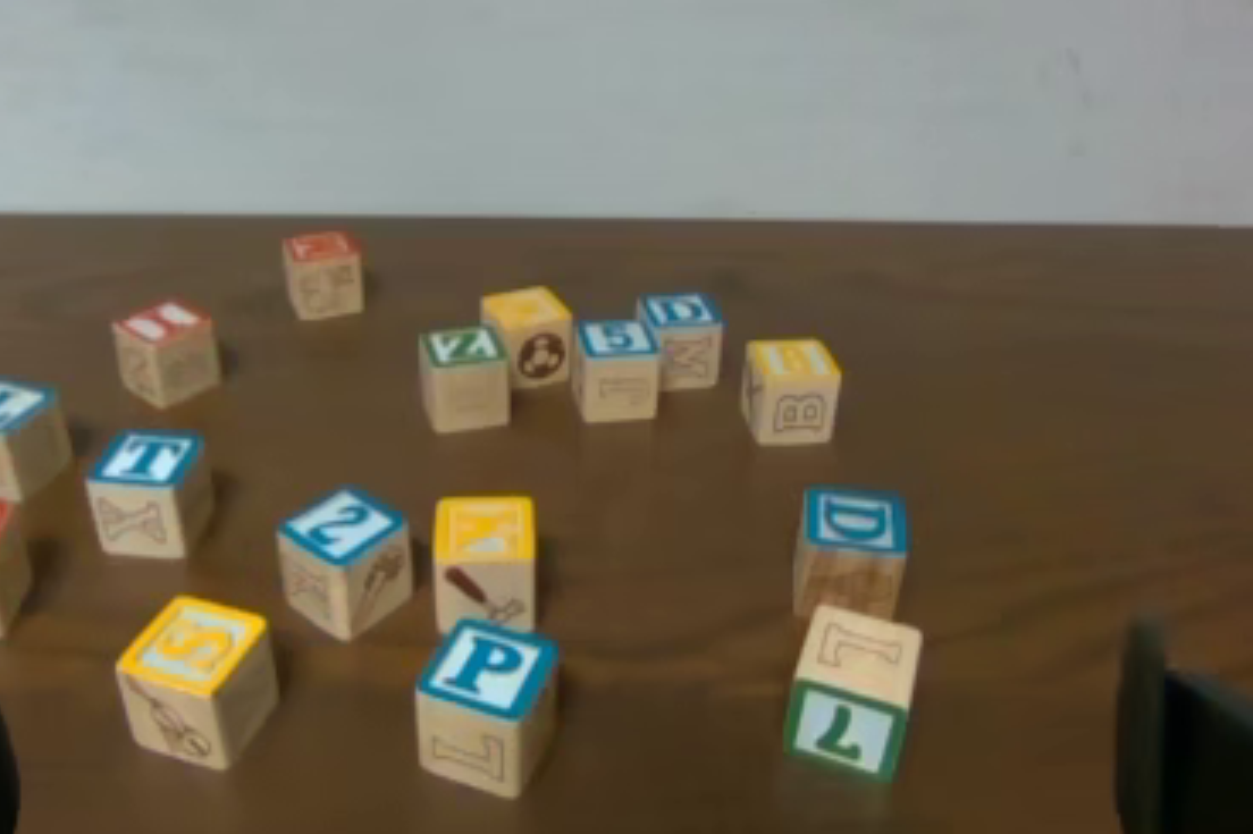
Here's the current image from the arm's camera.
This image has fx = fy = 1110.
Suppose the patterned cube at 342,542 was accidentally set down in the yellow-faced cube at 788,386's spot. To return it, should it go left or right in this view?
left
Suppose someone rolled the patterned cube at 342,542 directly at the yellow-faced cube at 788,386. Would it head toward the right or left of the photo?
right
